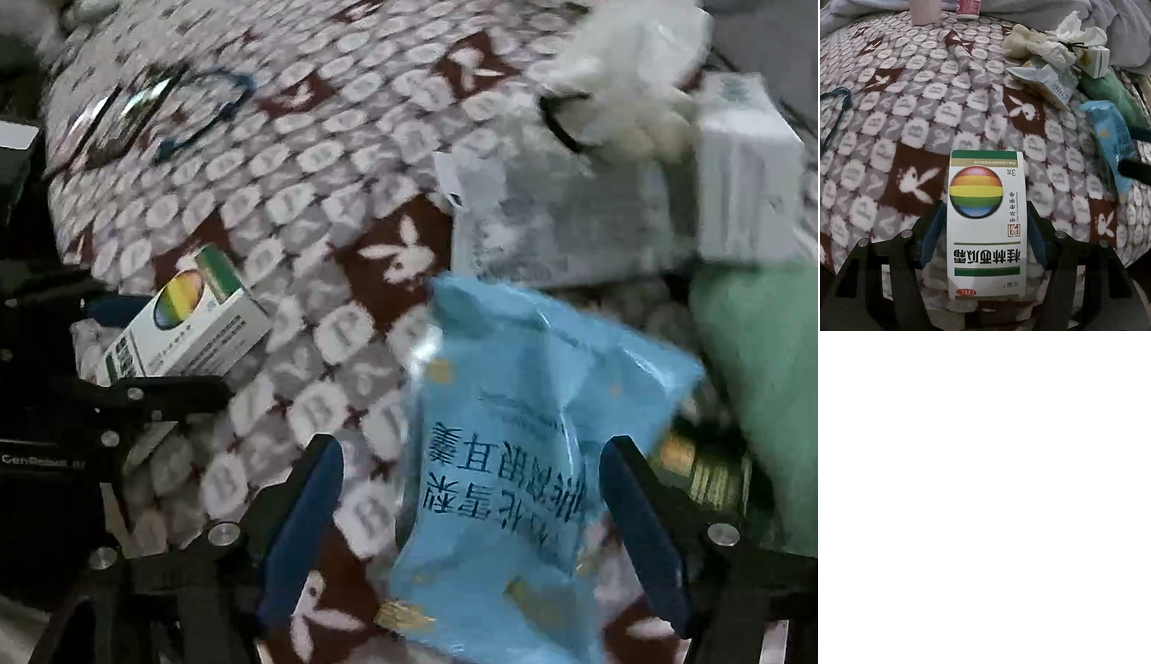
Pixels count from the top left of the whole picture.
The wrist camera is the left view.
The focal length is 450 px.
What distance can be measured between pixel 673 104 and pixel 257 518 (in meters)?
0.175

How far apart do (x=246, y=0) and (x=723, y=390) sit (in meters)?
0.665

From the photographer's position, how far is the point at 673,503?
7.5 centimetres

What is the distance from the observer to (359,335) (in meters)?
0.198

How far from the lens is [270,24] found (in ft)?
1.276

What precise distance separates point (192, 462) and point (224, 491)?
23 mm

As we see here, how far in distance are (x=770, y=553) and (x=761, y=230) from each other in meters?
0.103

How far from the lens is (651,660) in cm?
10.4

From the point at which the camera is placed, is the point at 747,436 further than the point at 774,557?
Yes

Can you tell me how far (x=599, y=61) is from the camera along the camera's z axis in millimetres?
118

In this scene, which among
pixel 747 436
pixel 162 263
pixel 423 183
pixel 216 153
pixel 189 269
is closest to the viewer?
pixel 747 436

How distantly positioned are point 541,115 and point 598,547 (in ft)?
0.494

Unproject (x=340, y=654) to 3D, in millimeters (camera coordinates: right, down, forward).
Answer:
(-28, 116, 133)

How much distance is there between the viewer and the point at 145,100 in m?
0.394

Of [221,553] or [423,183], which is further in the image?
[423,183]

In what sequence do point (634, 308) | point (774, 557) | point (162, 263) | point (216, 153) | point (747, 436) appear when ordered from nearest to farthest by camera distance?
point (774, 557) < point (747, 436) < point (634, 308) < point (162, 263) < point (216, 153)

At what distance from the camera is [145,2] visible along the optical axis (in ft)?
2.360

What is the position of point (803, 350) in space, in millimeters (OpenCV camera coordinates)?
(119, 6, 99)

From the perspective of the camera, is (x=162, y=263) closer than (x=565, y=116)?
No

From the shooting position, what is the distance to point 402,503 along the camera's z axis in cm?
15.8

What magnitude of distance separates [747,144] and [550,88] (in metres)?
0.070

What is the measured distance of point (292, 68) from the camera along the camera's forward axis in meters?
0.323

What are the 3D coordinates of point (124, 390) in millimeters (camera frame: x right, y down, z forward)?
(-112, 22, 151)
